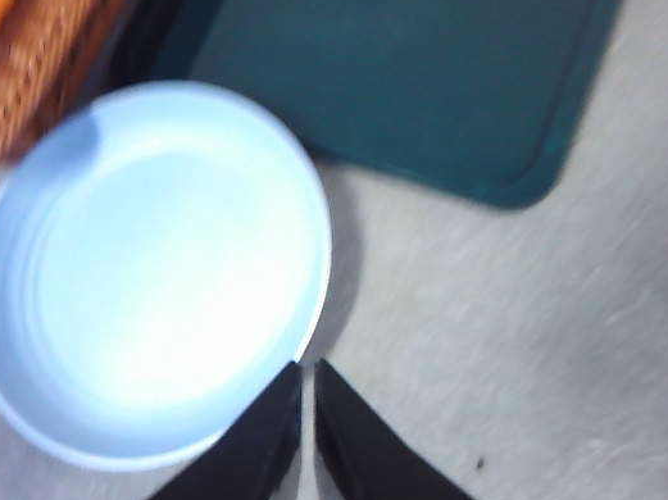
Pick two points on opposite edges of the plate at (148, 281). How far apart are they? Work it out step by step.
True size: about 20.3 cm
Edge pixels: (3, 414), (289, 132)
Size in pixels = sqrt((289 - 3)^2 + (414 - 132)^2) = 402 px
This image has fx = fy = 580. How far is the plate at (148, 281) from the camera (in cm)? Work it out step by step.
Distance from the camera = focal length * true size / size in pixels = 580 * 20.3 / 402 = 29.3 cm
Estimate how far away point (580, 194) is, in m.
0.283
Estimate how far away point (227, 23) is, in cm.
36.1
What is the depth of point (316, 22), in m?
0.345
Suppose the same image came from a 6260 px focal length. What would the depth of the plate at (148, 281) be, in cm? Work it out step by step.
Distance from the camera = focal length * true size / size in pixels = 6260 * 20.3 / 402 = 316.1 cm
